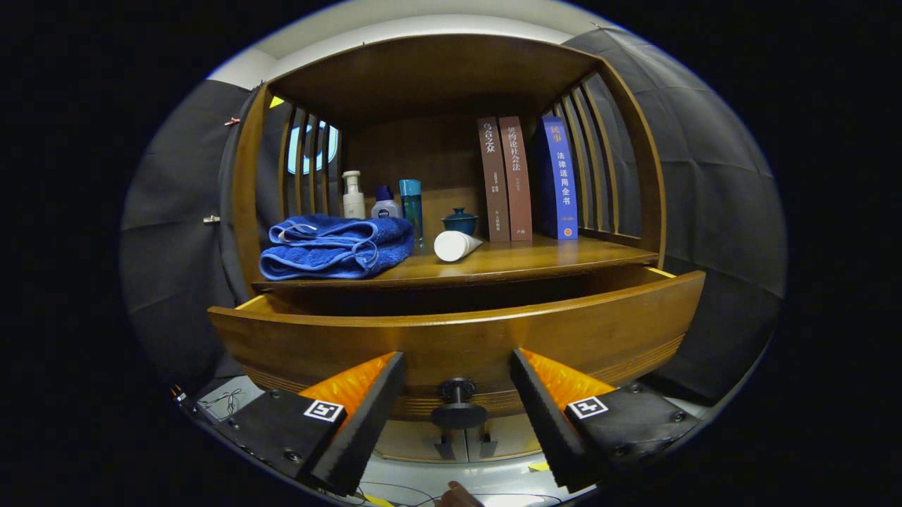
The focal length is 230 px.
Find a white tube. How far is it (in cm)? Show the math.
Location: (455, 243)
Edges: (436, 239), (468, 252)
Apparent span = sqrt((468 - 436)**2 + (252 - 239)**2) = 35 px
Actual span ~ 4.0 cm
Depth = focal length * actual span / apparent span = 230 * 4.0 / 35 = 26.3 cm
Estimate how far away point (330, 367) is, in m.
0.138
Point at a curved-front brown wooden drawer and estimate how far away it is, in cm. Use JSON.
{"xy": [609, 332], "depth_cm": 13.7}
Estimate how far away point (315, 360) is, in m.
0.136
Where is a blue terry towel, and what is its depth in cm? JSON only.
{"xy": [330, 247], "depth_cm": 22.4}
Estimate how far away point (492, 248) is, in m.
0.341
